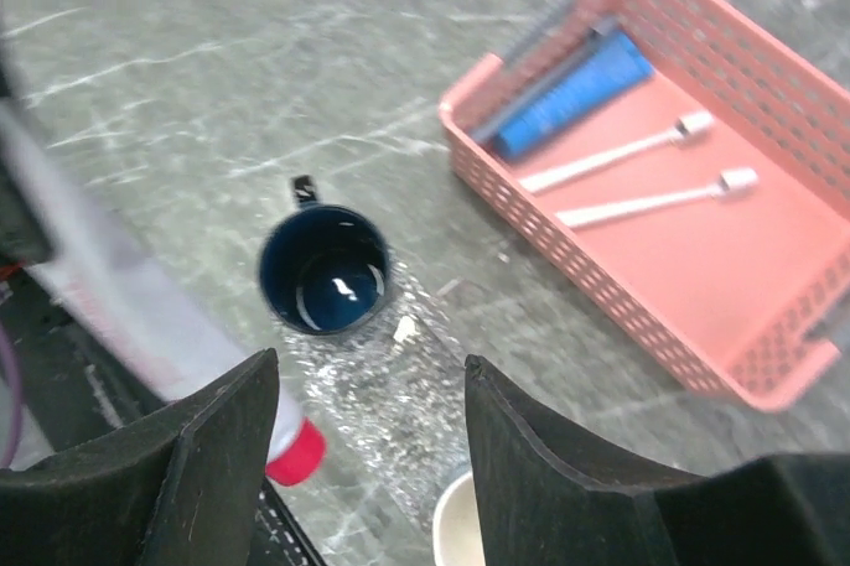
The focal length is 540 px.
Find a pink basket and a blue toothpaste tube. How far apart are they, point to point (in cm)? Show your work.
Pink basket: pixel (716, 278), depth ≈ 42.1 cm
Blue toothpaste tube: pixel (617, 67), depth ≈ 44.8 cm
Gap in the image plane ≈ 19.0 cm
Depth gap = 44.8 - 42.1 = 2.7 cm
Straight-line distance = √(gap in the image plane² + depth gap²) = √(19.0² + 2.7²) = 19.2 cm
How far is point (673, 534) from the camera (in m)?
0.045
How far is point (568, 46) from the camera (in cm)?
43.8
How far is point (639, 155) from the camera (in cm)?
44.6
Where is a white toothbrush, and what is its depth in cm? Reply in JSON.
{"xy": [694, 124], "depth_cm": 42.8}
